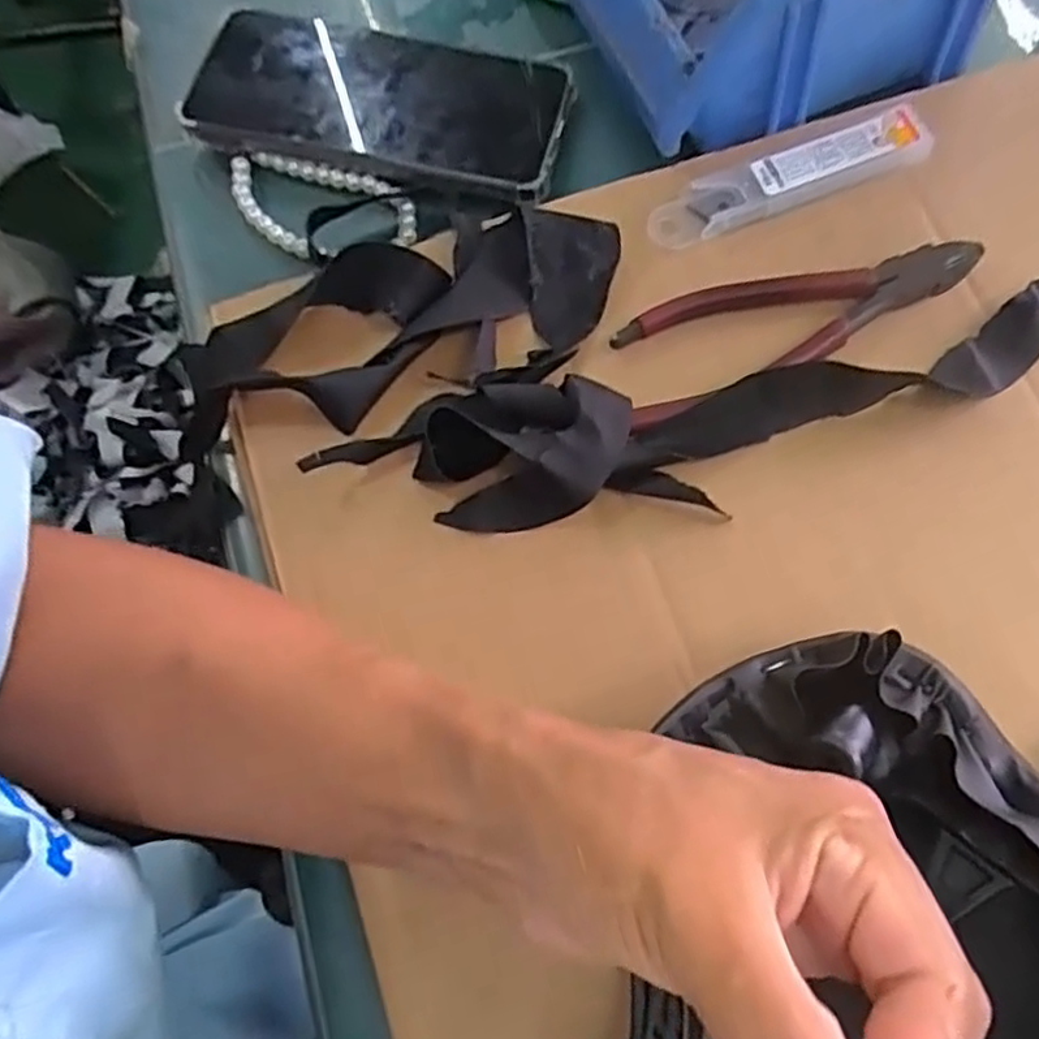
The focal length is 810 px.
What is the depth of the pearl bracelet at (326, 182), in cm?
35.0
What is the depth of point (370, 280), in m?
0.309
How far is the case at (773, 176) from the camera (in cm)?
34.4
